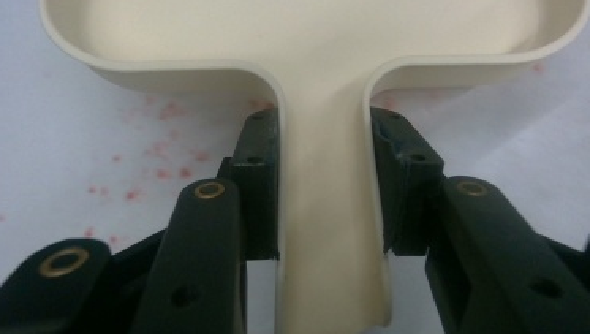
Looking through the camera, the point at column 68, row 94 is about 14.9 cm away.
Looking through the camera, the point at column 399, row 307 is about 12.1 cm away.
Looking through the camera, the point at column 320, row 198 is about 10.6 cm away.
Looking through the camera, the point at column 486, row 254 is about 5.7 cm away.
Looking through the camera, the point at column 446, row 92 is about 13.1 cm away.
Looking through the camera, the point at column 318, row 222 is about 10.4 cm away.
